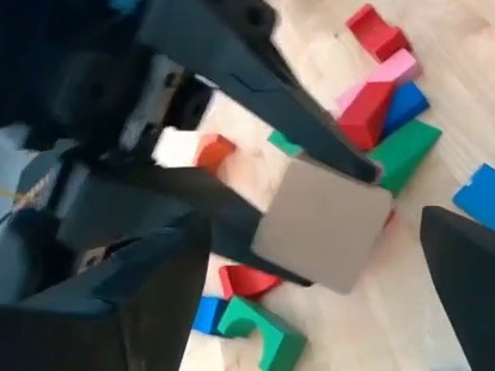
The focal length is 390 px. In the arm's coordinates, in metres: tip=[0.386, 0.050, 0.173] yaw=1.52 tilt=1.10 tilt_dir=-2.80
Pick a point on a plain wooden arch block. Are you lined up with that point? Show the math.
Plain wooden arch block: at (321, 227)
Where the gripper would land if lowered vertically: (321, 226)
Offset right in the image: about 0.003 m
Offset up in the image: about -0.004 m
Image right, in the arm's axes = (cos(yaw), sin(yaw)) = (cos(1.52), sin(1.52)) = (0.051, 0.999)
Image up, in the arm's axes = (-sin(yaw), cos(yaw)) = (-0.999, 0.051)
Move = offset right * image right + offset up * image up = 0.003 * (0.051, 0.999) + (-0.004) * (-0.999, 0.051) = (0.004, 0.003) m
Target = tip + move = (0.386, 0.050) + (0.004, 0.003) = (0.390, 0.053) m
Length of the move = sqrt(0.004^2 + 0.003^2) = 0.005 m
Lined up (within 0.02 m)? 0.005 < 0.02, so yes
